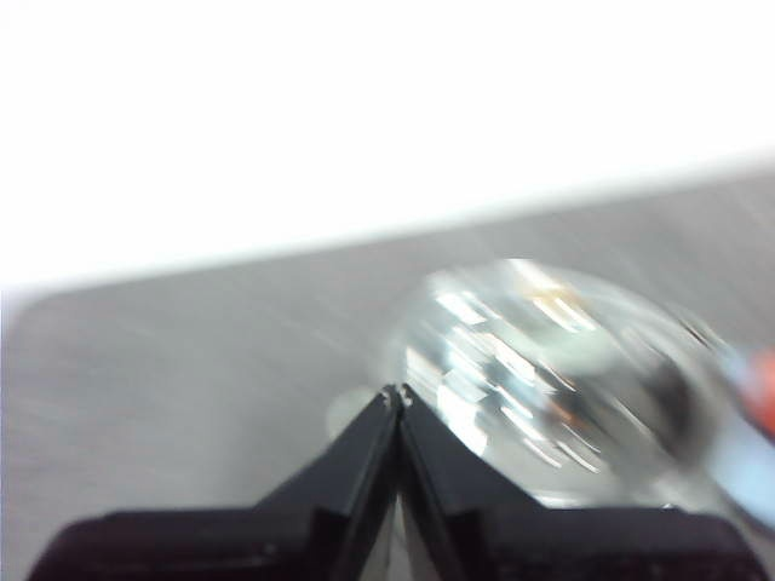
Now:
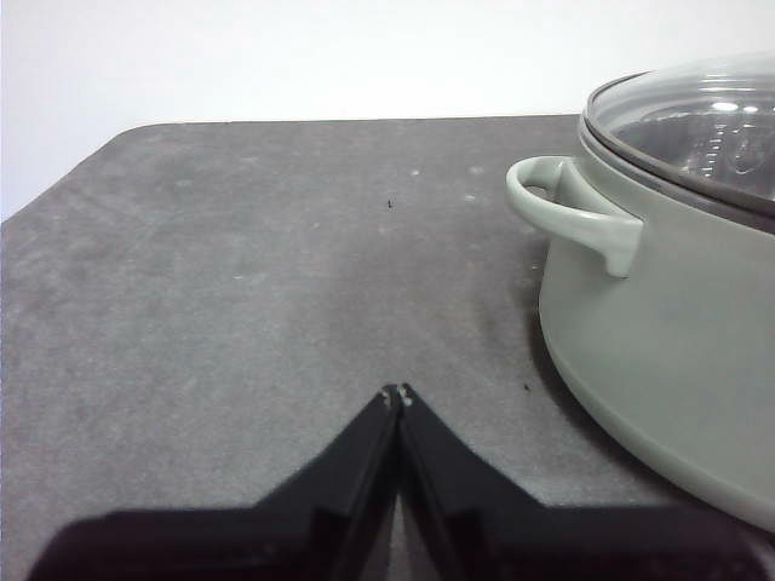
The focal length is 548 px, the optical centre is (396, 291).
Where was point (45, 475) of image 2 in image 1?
out of view
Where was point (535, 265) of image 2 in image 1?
hidden
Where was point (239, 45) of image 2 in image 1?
[121, 216]
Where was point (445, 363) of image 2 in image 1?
hidden
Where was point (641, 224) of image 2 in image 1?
hidden
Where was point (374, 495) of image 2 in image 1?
on the gripper
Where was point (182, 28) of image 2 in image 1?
[64, 209]
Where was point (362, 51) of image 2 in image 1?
[234, 206]
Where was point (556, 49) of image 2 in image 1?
[396, 184]
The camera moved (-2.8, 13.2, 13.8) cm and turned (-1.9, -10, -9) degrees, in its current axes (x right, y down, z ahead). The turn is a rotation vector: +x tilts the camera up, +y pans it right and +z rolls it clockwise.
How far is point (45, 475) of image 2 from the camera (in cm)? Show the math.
In image 1: out of view, so can't triangulate
Estimated depth ≈ 26.3 cm
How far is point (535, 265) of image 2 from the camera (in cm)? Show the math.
In image 1: hidden, so can't triangulate
Estimated depth ≈ 41.9 cm
